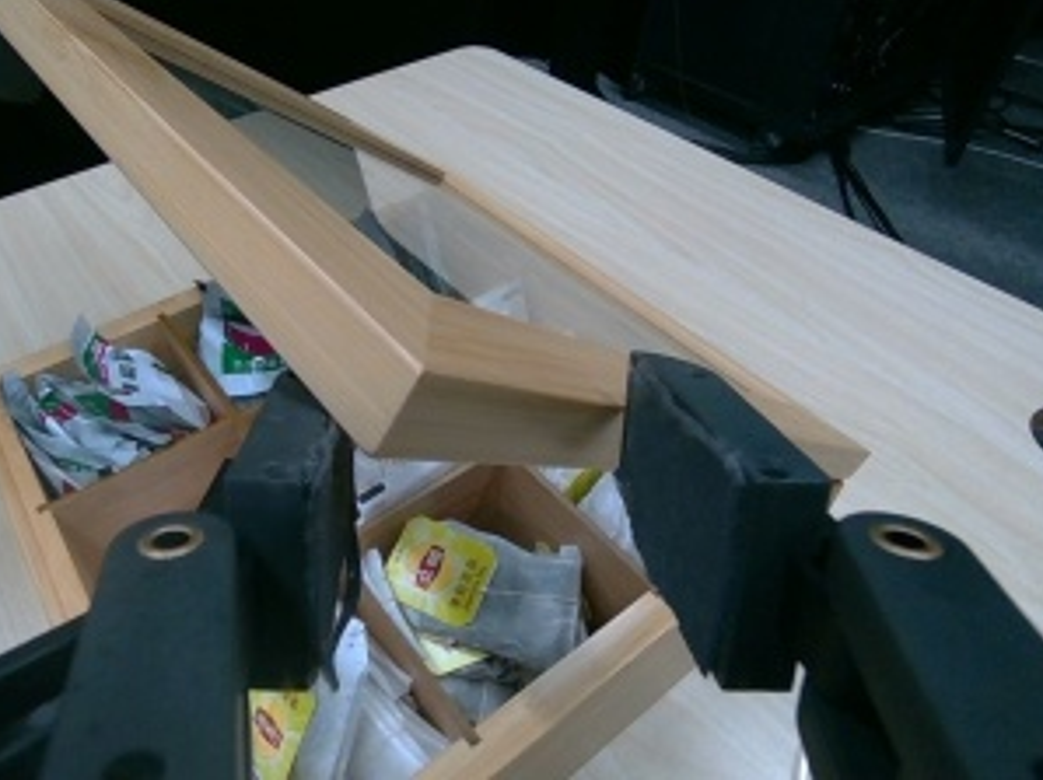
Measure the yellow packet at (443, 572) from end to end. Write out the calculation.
Real size: about 3.1 cm
Edge pixels: (393, 551), (483, 589)
Size in pixels = sqrt((483 - 393)^2 + (589 - 551)^2) = 98 px
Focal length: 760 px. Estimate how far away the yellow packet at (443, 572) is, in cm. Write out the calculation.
Distance from the camera = focal length * real size / size in pixels = 760 * 3.1 / 98 = 24.0 cm
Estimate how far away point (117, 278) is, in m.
0.460
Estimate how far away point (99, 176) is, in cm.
54.5
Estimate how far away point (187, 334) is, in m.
0.324
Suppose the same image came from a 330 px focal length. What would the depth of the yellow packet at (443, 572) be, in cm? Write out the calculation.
Distance from the camera = focal length * real size / size in pixels = 330 * 3.1 / 98 = 10.4 cm
